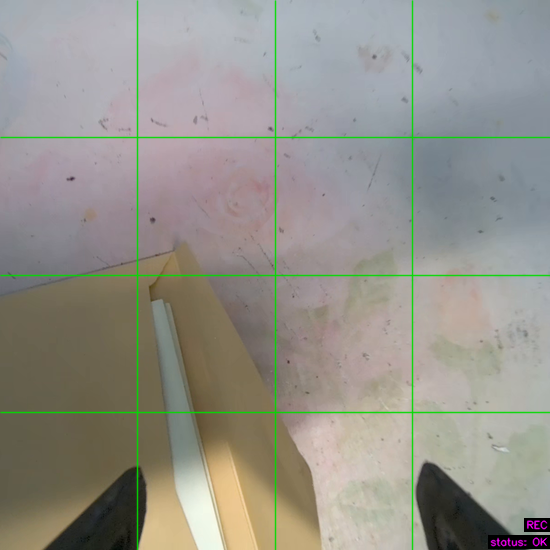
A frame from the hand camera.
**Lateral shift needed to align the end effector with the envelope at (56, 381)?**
Left 10.9cm

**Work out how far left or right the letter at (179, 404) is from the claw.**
Left 5.0cm

